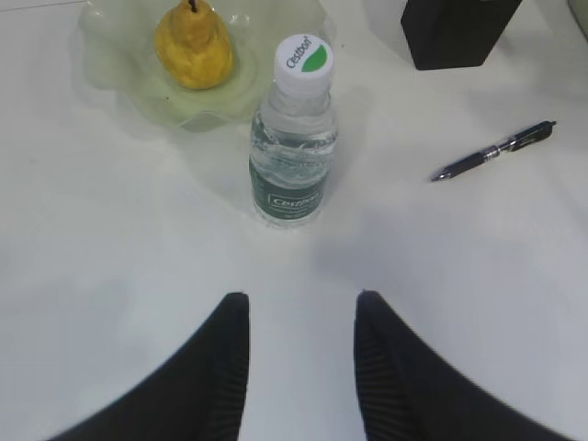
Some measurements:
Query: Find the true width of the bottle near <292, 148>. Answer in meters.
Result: 0.055 m wide.
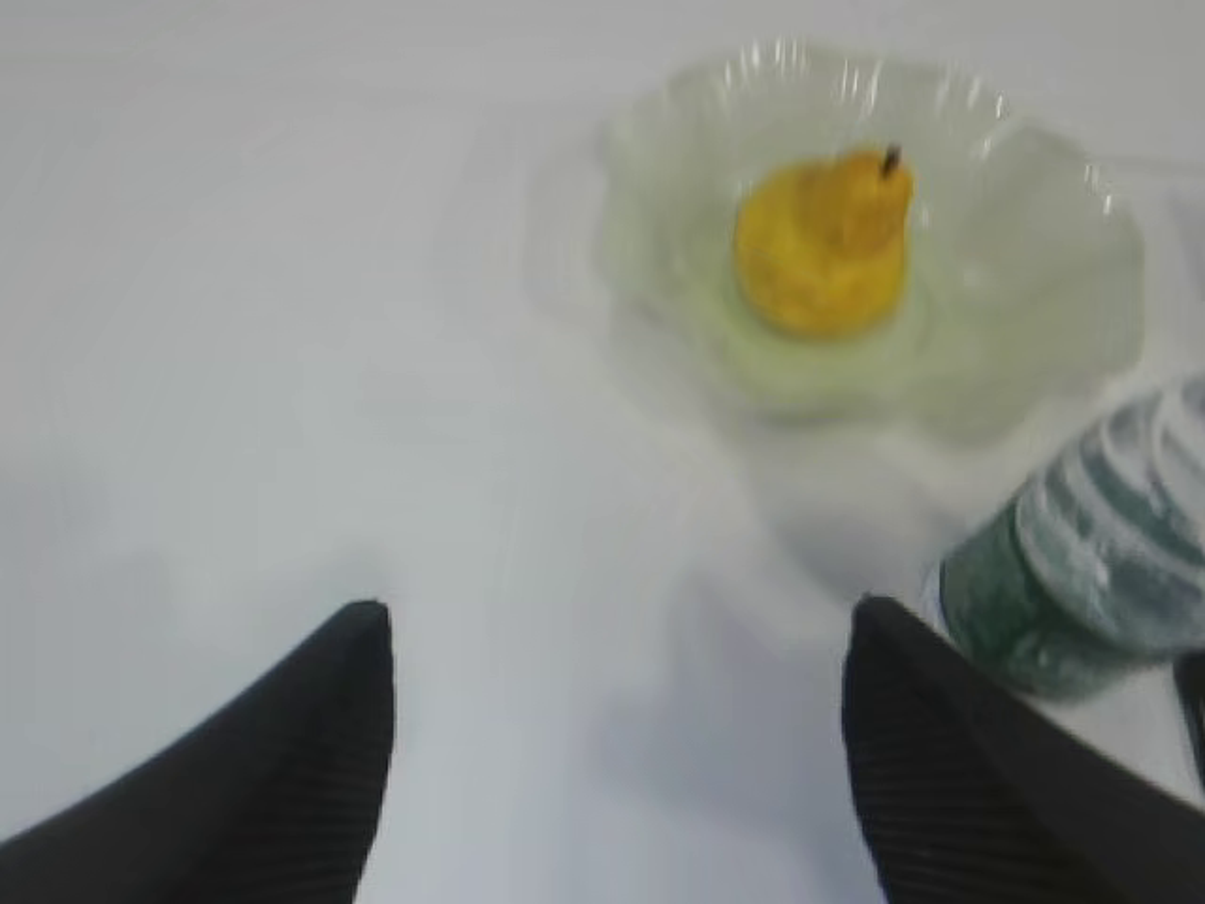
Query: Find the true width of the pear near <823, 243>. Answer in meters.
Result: 0.065 m wide.
